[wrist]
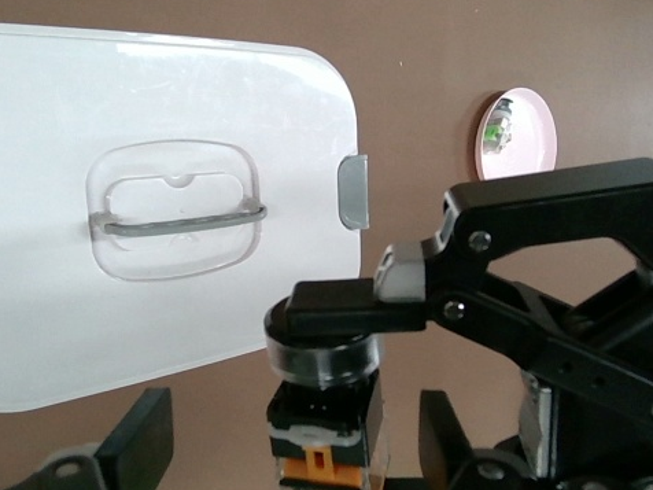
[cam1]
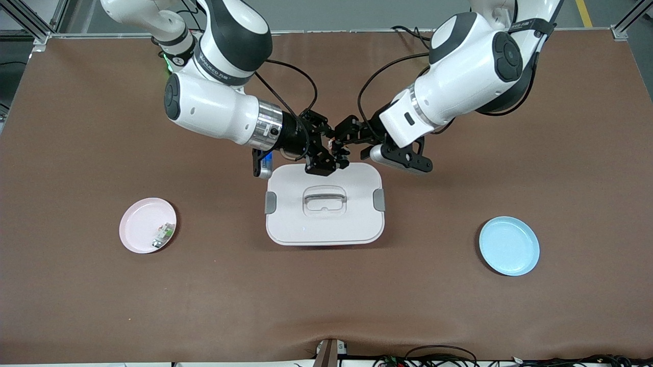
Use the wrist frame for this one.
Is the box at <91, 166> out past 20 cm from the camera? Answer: Yep
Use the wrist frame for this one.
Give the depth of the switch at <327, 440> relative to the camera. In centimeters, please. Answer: About 14.8 cm
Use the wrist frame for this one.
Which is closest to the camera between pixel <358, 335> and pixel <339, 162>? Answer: Pixel <358, 335>
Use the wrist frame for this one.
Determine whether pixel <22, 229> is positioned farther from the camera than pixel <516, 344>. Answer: Yep
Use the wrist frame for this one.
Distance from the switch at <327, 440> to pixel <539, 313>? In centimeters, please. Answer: About 6.7 cm
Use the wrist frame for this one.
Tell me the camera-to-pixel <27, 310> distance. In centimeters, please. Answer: About 33.0 cm
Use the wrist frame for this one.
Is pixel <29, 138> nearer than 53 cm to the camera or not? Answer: Yep
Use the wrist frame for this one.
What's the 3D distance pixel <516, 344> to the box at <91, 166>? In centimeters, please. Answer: About 29.4 cm
